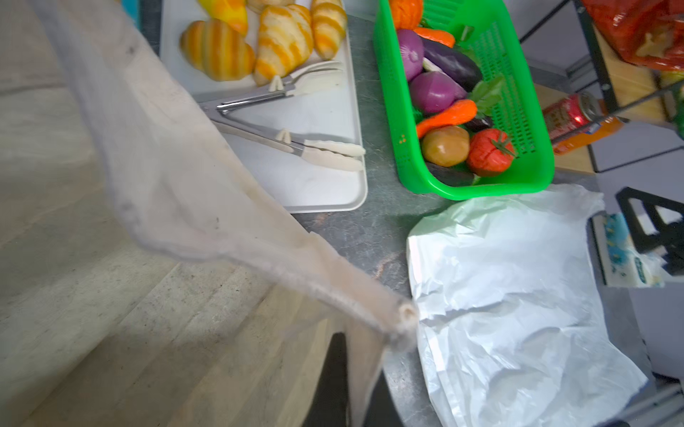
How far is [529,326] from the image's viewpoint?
40.3cm

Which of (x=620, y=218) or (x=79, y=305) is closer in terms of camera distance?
(x=79, y=305)

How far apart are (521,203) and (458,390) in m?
0.275

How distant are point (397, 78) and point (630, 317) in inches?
26.76

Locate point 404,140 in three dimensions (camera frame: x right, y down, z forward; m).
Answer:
(0.084, -0.096, 0.351)

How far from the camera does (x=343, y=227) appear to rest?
352mm

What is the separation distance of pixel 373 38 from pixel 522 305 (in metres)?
0.511

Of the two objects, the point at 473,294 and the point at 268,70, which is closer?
the point at 268,70

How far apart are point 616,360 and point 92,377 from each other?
72.5 cm

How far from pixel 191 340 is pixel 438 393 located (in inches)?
12.27

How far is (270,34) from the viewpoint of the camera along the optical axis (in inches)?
13.19

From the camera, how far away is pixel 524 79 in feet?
1.352

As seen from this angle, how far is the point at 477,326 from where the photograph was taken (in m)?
0.371

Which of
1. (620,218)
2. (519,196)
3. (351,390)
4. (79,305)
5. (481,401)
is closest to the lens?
(351,390)

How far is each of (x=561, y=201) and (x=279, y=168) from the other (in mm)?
467

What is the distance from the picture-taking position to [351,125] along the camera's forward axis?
387 mm

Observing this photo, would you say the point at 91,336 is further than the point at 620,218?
No

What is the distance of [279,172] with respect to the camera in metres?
0.335

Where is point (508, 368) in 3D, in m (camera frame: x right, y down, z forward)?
(0.244, 0.222, 0.361)

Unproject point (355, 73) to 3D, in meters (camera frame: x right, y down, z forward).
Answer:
(0.015, -0.223, 0.416)

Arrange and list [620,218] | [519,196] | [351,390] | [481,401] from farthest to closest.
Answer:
[620,218]
[519,196]
[481,401]
[351,390]

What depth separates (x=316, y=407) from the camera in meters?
0.060

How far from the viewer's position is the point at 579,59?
631 mm
